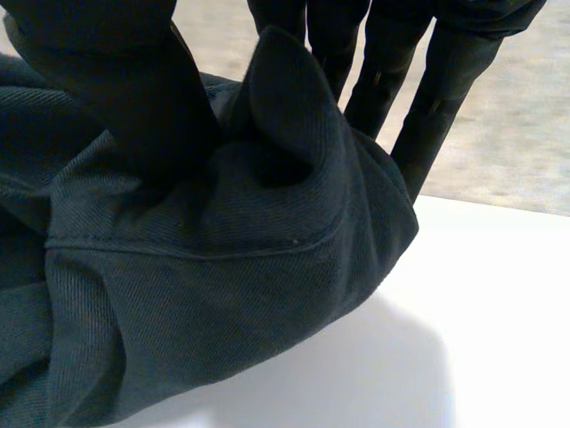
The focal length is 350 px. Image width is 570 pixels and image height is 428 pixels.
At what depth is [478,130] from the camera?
0.47m

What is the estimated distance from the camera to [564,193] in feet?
1.51

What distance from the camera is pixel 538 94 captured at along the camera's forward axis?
0.44 meters

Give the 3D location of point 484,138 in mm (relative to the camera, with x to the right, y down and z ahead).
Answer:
(271, -97, 466)

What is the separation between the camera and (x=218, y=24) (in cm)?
50.4

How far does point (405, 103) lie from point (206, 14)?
1.023 ft

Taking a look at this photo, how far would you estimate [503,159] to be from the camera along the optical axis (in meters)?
0.47

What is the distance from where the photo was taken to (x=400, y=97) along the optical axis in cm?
47.6

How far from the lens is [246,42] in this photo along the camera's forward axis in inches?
19.76

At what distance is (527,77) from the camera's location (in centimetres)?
43.6

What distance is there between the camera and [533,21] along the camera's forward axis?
1.379ft

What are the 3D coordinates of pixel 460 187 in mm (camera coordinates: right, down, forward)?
(249, -33, 487)

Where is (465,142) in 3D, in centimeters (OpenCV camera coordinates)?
(24.8, -9.3, 47.2)
